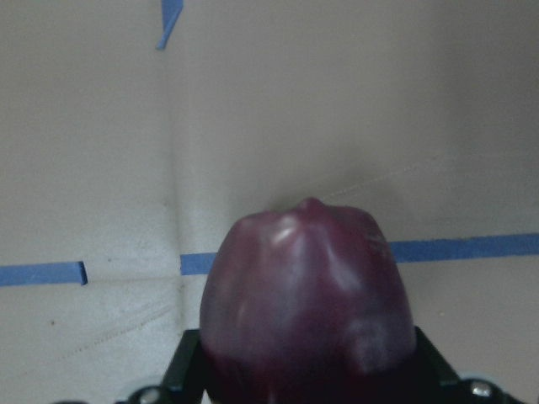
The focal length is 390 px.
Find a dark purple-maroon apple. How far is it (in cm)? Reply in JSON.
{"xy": [306, 317], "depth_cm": 15.4}
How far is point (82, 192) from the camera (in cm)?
18.5
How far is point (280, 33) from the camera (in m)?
0.176
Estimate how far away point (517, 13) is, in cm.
17.1
